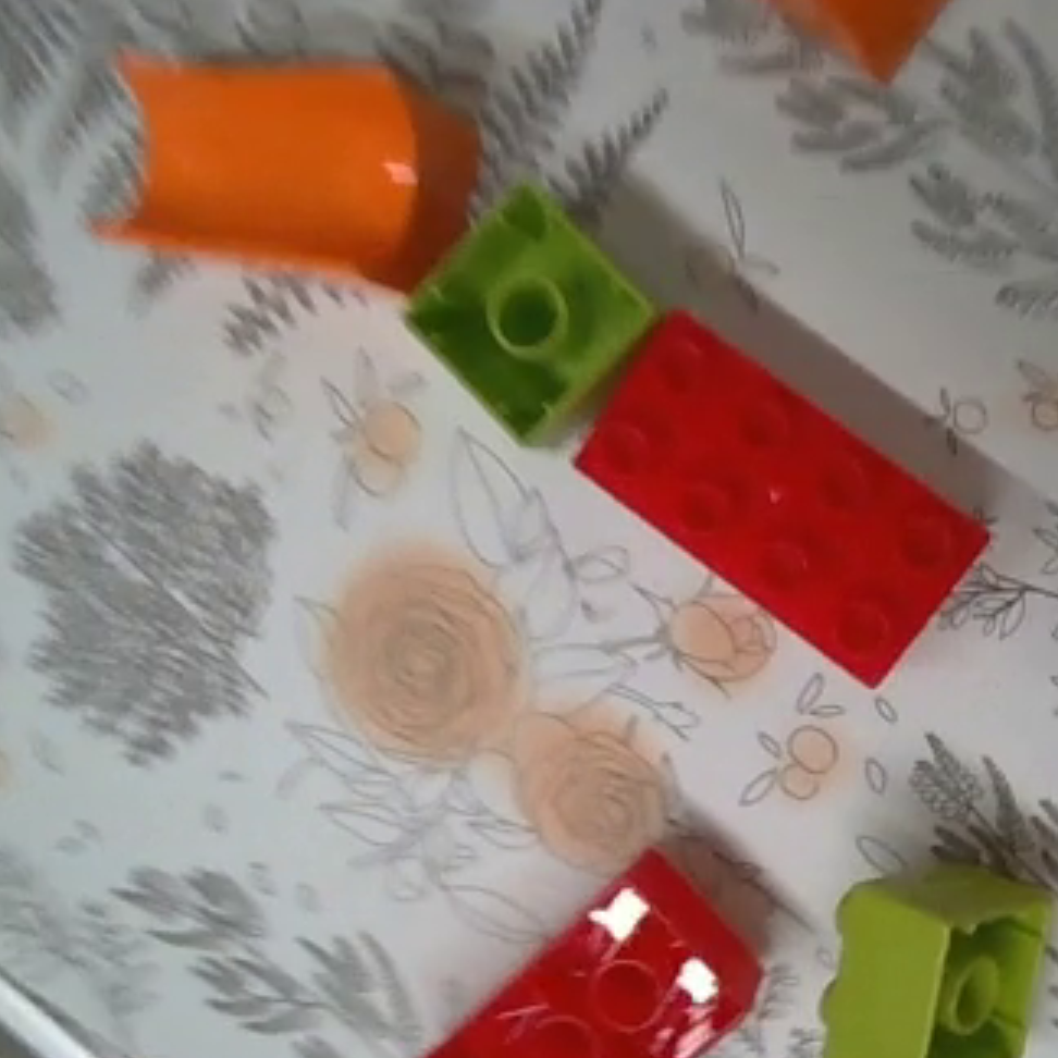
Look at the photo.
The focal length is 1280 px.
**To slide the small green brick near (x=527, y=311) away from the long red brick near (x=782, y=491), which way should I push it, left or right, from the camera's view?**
left

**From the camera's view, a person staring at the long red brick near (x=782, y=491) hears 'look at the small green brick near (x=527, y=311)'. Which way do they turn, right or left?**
left

